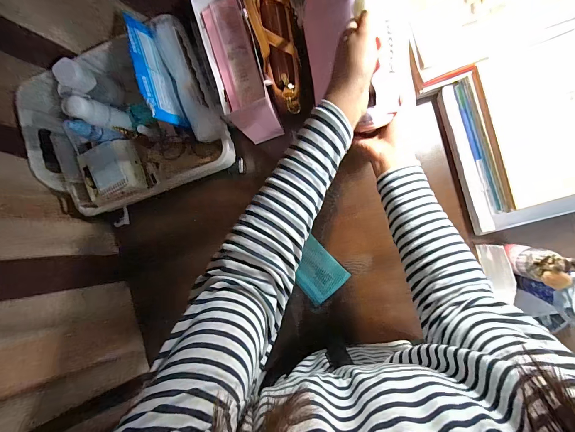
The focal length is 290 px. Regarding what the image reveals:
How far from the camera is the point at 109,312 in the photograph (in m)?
0.715

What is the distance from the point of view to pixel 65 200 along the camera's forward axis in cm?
63.8

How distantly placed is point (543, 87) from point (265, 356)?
0.652 metres

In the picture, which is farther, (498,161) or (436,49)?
(436,49)

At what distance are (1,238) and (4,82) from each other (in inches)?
11.49

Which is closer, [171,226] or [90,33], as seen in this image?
[90,33]

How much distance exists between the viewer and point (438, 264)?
1.175 feet

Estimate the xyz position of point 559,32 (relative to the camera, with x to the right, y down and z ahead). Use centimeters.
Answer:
(47.0, -31.6, 50.5)

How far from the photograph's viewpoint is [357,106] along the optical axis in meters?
0.320

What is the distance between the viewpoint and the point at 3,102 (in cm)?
56.1

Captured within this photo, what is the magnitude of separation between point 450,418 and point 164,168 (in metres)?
0.611

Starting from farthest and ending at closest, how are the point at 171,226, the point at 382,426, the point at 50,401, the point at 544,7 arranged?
the point at 171,226 > the point at 50,401 > the point at 544,7 > the point at 382,426

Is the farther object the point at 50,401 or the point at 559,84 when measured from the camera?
the point at 50,401

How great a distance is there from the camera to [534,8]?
49.2 centimetres

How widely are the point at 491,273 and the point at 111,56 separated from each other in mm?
867

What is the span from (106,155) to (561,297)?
85.1cm

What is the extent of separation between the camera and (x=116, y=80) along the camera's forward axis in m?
0.614

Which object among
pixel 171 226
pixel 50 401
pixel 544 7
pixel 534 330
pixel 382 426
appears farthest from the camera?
pixel 171 226

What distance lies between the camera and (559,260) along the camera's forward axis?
440 mm

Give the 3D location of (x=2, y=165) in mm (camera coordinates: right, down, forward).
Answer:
(-512, -89, 538)

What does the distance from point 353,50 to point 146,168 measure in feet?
1.670

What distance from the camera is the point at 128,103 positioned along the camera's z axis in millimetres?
632

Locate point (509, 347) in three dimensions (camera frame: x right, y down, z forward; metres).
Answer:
(0.195, 0.116, 0.247)
